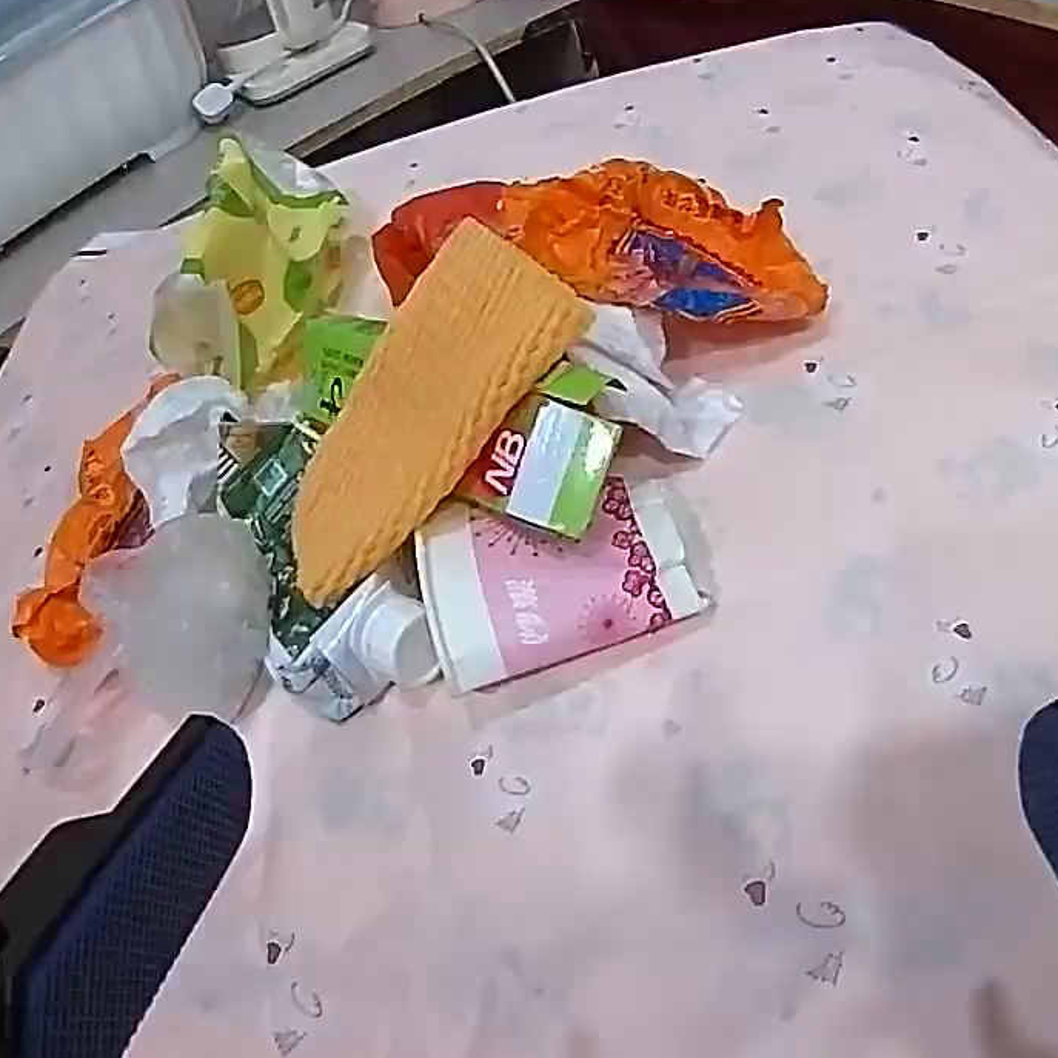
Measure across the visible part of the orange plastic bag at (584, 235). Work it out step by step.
Actual size: about 18.3 cm
Edges: (388, 222), (795, 249)
Size in pixels = sqrt((795 - 388)^2 + (249 - 222)^2) = 408 px
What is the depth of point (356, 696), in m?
0.306
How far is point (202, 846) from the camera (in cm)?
9.3
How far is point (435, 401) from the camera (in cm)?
31.0
